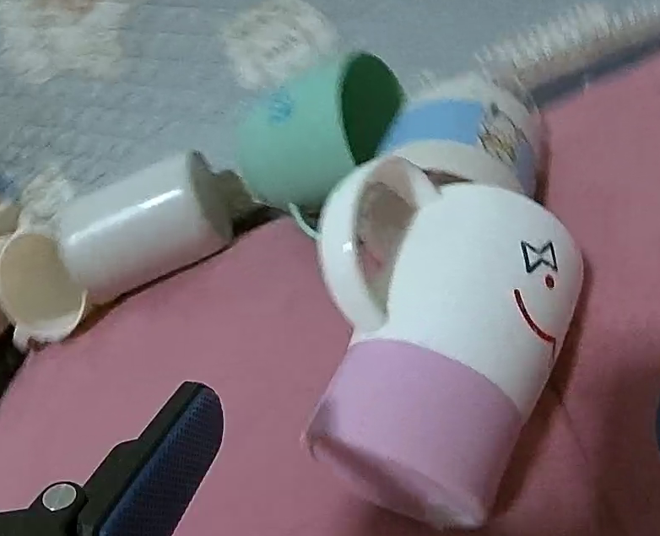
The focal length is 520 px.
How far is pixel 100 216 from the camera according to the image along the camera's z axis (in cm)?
33.1

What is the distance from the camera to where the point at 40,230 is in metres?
0.336

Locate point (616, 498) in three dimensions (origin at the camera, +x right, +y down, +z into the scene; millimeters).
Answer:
(88, 77, 137)

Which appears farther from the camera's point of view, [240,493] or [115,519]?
[240,493]

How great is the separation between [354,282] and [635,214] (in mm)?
136

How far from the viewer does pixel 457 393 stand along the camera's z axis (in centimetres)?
13.6

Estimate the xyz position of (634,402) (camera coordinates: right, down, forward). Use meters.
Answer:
(0.103, 0.049, 0.153)

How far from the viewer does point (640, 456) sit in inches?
5.56

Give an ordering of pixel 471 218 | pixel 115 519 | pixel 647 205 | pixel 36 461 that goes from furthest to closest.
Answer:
1. pixel 36 461
2. pixel 647 205
3. pixel 471 218
4. pixel 115 519

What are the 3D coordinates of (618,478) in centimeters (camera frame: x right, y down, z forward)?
(9.0, 7.1, 14.1)

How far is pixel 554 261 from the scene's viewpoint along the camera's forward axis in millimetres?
163

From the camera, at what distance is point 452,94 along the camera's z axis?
0.780 feet

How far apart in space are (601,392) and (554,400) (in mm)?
18

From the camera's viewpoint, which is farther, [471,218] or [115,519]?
[471,218]

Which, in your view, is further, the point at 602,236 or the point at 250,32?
the point at 250,32

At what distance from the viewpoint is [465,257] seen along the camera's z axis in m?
0.160

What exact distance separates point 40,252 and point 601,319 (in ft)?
1.189

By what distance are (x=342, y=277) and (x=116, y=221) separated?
0.745 ft

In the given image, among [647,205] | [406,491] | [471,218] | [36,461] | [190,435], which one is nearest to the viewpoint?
[190,435]

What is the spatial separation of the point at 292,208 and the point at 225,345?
0.299ft

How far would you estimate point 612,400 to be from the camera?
159mm

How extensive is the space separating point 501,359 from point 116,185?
0.293 m

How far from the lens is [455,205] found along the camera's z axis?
0.173m
